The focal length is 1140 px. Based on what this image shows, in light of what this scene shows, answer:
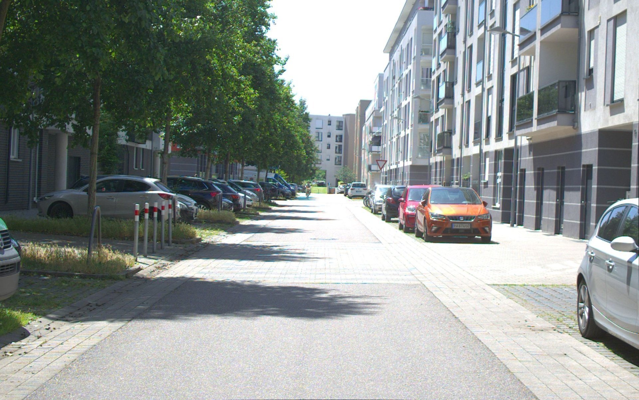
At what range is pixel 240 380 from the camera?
8751 millimetres

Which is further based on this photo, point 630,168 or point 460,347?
point 630,168

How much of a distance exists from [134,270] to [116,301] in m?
3.63

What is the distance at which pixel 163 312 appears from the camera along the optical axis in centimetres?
1299

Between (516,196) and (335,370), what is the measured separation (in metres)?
38.0

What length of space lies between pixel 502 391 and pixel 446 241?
21181 mm

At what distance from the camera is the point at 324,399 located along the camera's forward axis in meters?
8.02

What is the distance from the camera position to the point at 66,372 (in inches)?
353

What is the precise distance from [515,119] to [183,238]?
2289 centimetres

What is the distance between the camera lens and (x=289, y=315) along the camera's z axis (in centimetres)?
1290

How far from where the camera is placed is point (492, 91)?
54.4m

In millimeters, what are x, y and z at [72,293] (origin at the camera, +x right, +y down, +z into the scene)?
(-3238, 1273, 15054)

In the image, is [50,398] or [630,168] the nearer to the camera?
[50,398]

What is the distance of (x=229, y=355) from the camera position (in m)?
10.0

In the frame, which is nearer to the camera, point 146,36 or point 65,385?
point 65,385

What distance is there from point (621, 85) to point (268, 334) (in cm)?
2042

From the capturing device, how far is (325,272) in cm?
1926

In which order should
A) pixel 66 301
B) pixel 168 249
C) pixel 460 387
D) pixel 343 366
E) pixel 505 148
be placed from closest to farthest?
pixel 460 387, pixel 343 366, pixel 66 301, pixel 168 249, pixel 505 148

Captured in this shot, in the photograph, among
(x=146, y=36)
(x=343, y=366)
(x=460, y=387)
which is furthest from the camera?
(x=146, y=36)

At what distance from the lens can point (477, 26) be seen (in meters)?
59.9

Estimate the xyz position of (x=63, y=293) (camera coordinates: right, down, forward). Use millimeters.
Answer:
(-3323, 1264, 14942)

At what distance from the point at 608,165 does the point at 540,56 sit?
11599 mm

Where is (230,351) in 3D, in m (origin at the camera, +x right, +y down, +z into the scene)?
(-0.77, 1.36, 10.09)
